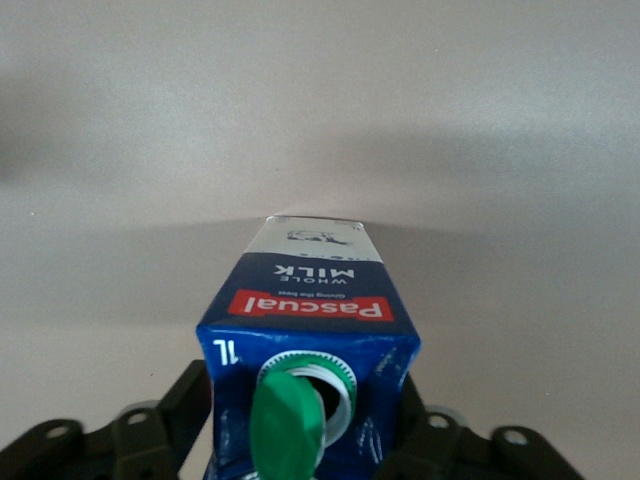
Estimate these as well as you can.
Is the point at x=451, y=68 more distant from the camera than 41 centimeters?
no
Tell me the distance from the viewpoint to the milk seen at x=311, y=296. Write not visible for anything that's not in the picture.
14.8 centimeters
Give the depth of the point at x=608, y=122 relative to the camera.
28.8 centimeters
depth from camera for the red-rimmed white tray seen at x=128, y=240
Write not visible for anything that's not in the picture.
not visible
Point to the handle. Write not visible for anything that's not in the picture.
not visible
